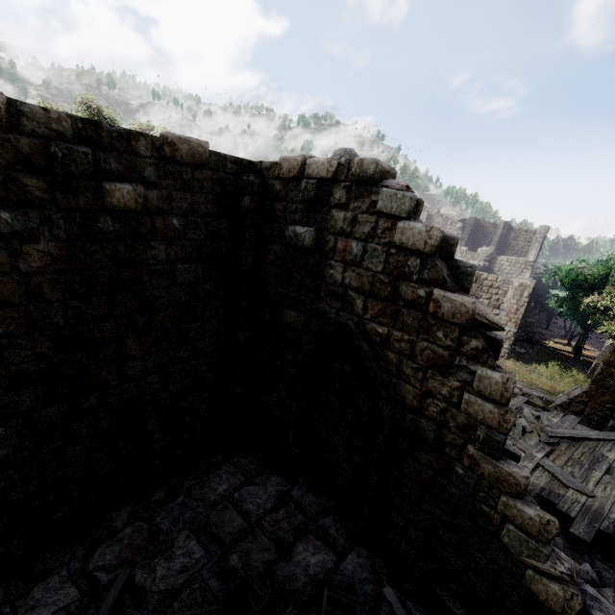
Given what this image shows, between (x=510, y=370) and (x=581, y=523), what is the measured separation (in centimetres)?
1526

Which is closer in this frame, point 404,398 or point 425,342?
point 425,342

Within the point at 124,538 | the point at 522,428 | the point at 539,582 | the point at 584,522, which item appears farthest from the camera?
the point at 522,428

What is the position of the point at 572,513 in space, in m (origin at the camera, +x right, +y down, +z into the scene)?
(6.41, 4.99, 7.45)

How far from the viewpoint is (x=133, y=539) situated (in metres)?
5.64

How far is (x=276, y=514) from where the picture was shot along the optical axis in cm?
640

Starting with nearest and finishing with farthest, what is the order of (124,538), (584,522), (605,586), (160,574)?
(160,574) → (124,538) → (605,586) → (584,522)

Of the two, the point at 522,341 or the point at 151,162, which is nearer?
the point at 151,162

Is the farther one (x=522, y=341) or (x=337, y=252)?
(x=522, y=341)

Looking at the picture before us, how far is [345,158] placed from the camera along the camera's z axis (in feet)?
17.0

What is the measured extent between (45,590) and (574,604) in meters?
7.61

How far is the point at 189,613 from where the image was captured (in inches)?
165

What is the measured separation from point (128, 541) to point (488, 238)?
180 ft

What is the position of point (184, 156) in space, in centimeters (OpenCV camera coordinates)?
(-203, -249, 506)

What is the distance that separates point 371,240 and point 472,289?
22.2 metres

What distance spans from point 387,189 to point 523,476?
4525mm

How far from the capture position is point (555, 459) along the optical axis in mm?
9031

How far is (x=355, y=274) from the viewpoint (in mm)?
5352

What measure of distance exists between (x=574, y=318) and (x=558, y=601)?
105 feet

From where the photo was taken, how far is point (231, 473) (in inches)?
283

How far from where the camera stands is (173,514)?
6.14 m

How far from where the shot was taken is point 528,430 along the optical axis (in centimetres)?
1015

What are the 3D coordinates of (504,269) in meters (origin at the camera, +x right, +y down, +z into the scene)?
(25.19, -4.84, 39.22)
